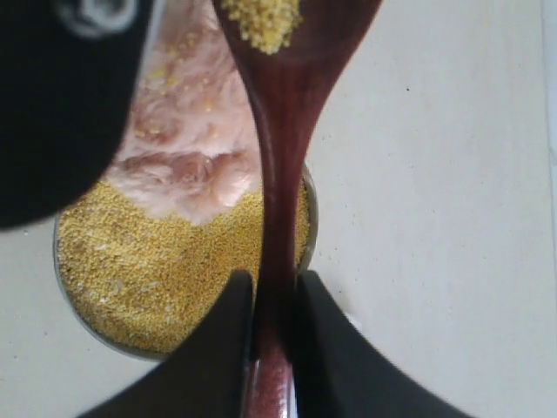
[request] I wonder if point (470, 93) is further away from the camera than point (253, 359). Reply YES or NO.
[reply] YES
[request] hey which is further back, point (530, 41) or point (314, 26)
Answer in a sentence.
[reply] Point (530, 41) lies farther out.
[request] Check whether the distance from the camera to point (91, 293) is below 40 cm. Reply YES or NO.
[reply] YES
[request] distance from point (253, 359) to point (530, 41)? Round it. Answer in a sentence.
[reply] They're about 47 cm apart.
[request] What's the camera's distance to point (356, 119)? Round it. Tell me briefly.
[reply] 36 cm or so.
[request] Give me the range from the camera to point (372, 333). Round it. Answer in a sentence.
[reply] I'd say 40 cm.
